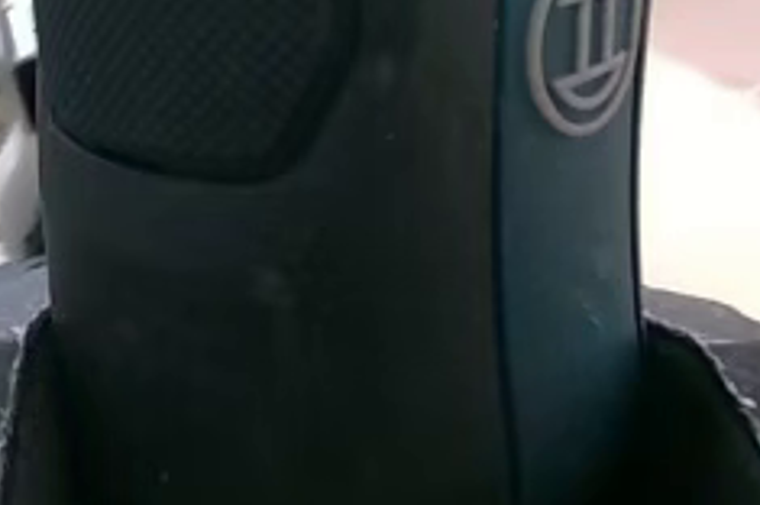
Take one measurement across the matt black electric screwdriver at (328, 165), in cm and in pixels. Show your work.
Physical span ≈ 3.4 cm
Opposite edges: (43, 165), (635, 165)
Span in the image = 635 - 43 = 592 px
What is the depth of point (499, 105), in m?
0.064
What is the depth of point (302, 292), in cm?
6.7
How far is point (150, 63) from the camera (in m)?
0.067
